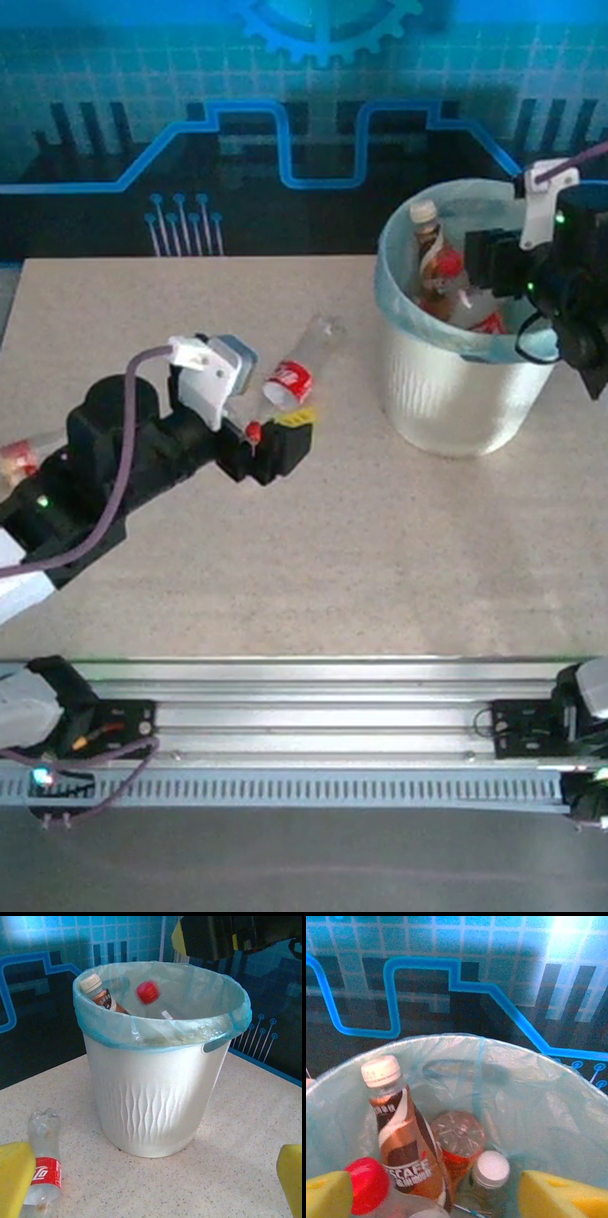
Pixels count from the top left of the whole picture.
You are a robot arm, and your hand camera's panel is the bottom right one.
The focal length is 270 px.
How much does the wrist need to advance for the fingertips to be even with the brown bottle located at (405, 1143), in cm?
roughly 11.8 centimeters
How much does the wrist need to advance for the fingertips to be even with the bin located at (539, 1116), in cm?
roughly 14.0 centimeters
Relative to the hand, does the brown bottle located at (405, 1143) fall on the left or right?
left
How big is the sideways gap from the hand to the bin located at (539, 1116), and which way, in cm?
right: 9.8 centimeters
